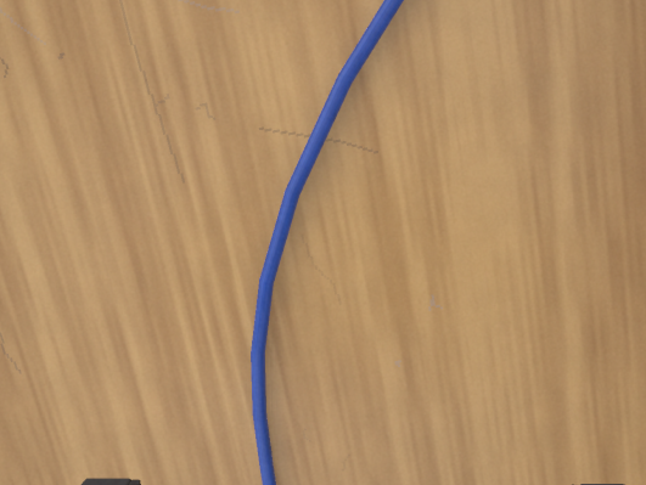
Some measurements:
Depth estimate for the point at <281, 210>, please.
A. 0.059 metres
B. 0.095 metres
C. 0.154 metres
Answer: C
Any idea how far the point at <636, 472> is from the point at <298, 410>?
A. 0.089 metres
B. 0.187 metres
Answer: A
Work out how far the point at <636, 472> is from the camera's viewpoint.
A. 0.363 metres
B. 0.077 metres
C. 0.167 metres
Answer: C
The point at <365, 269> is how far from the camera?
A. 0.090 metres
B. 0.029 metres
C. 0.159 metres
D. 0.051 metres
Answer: C
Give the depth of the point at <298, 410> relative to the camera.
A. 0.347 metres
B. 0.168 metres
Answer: B
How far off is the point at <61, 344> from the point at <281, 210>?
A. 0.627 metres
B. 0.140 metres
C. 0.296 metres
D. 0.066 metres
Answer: D
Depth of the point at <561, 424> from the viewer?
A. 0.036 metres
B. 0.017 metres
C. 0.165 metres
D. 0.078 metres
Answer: C
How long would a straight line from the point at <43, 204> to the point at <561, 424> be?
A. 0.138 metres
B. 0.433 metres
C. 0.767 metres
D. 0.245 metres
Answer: A
